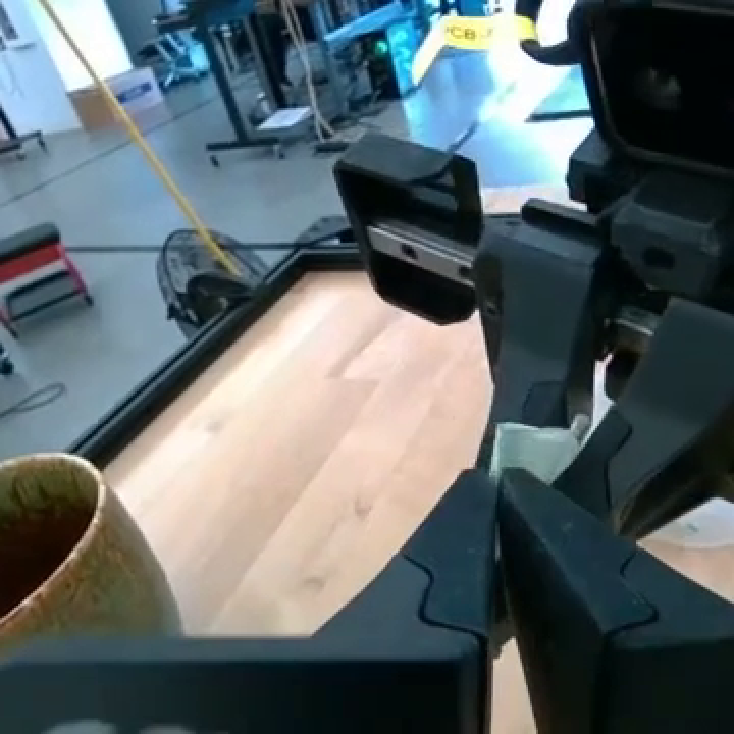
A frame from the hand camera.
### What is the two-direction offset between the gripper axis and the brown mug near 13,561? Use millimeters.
187 mm to the left, then 113 mm down

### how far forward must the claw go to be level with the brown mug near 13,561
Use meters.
0.136 m

